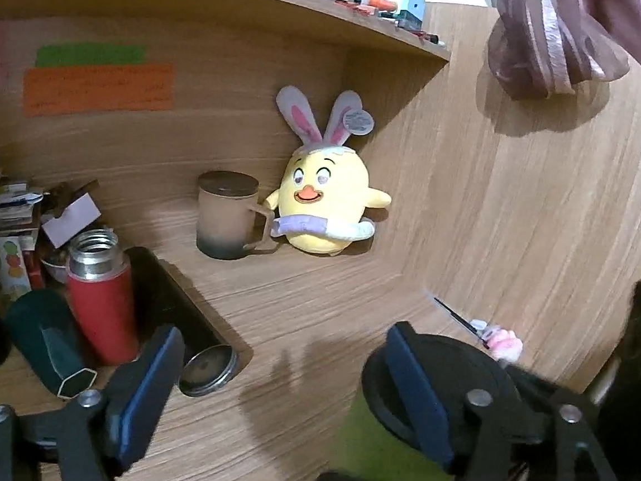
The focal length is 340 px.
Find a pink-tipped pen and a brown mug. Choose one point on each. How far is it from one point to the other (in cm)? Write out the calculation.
Pink-tipped pen: at (486, 332), depth ≈ 41.2 cm
Brown mug: at (229, 215), depth ≈ 47.9 cm
Gap across the image ≈ 39.8 cm
Depth gap = 47.9 - 41.2 = 6.7 cm
Straight-line distance = sqrt(gap across the image^2 + depth gap^2) = sqrt(39.8^2 + 6.7^2) = 40.4 cm
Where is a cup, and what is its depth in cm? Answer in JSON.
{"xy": [374, 472], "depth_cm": 10.7}
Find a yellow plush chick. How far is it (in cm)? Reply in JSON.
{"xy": [324, 198], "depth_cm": 51.4}
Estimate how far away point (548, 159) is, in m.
0.331
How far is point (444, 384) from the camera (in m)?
0.079
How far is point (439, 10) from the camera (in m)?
0.397
